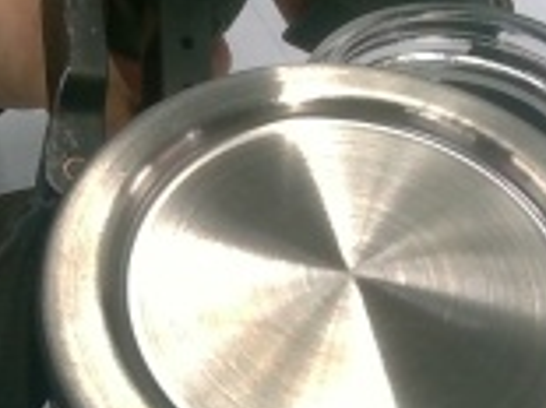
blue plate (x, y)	not in frame
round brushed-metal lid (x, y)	(350, 332)
